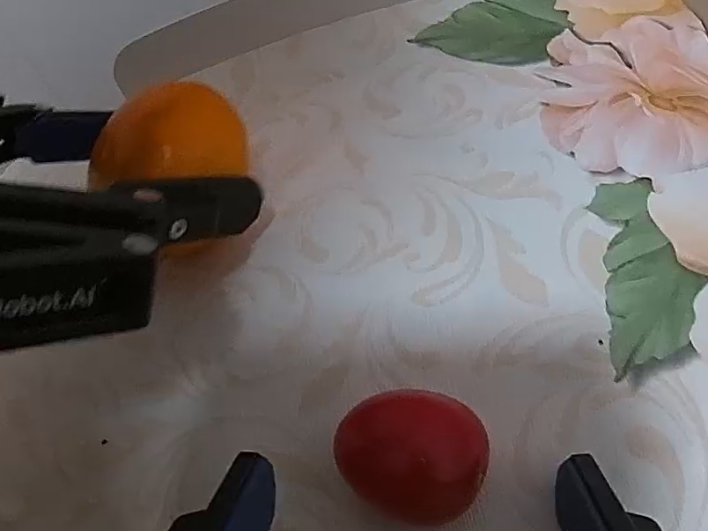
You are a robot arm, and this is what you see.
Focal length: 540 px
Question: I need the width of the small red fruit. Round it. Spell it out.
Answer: three centimetres

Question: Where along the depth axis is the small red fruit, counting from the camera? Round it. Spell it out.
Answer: eleven centimetres

